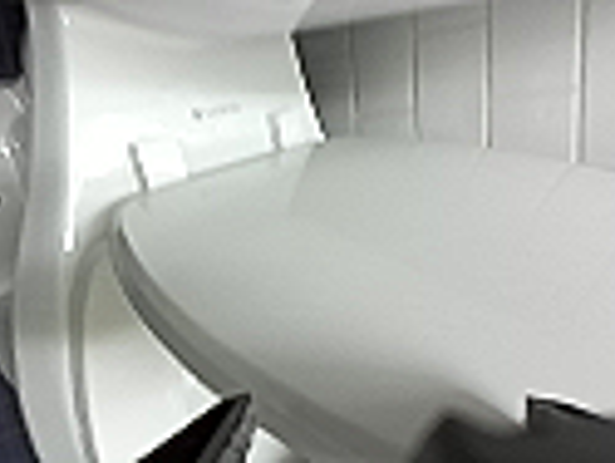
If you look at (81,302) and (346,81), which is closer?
(81,302)

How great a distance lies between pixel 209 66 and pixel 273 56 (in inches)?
3.20

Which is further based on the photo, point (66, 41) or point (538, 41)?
point (538, 41)

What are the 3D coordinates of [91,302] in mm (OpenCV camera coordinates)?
(-145, 48, 292)

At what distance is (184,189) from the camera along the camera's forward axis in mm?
334

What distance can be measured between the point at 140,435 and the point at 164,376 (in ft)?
0.144

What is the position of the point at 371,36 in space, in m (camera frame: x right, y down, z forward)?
(0.076, -0.232, 0.534)

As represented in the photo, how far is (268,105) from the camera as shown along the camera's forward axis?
0.425 m

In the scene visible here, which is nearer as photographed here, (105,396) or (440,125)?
(105,396)

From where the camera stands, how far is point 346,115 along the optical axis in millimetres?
571

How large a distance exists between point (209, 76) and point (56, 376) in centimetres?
25.8

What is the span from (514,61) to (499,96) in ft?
0.111

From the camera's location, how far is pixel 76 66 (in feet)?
0.953

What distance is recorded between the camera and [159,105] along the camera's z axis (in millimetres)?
336

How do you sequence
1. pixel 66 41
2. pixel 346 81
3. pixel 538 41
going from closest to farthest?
1. pixel 66 41
2. pixel 538 41
3. pixel 346 81

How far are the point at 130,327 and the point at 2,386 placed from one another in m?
0.489

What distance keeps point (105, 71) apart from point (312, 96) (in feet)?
1.106

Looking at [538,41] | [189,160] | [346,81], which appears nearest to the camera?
[189,160]

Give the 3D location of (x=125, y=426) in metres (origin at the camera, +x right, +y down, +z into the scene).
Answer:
(-0.130, 0.139, 0.308)

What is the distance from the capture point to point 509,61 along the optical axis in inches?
17.60

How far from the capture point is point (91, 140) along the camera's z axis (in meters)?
0.297

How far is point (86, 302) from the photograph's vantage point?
290 mm

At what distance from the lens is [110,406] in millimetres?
300
